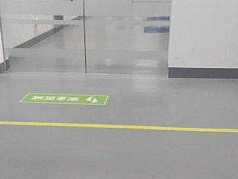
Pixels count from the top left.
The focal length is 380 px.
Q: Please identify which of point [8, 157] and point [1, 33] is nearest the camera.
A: point [8, 157]
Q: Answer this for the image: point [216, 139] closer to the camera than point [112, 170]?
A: no
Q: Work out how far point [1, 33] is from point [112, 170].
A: 2.53 metres
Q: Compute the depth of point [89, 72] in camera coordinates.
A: 4.05 metres
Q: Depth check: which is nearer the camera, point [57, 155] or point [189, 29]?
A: point [57, 155]
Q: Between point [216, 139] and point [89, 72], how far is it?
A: 1.97 metres
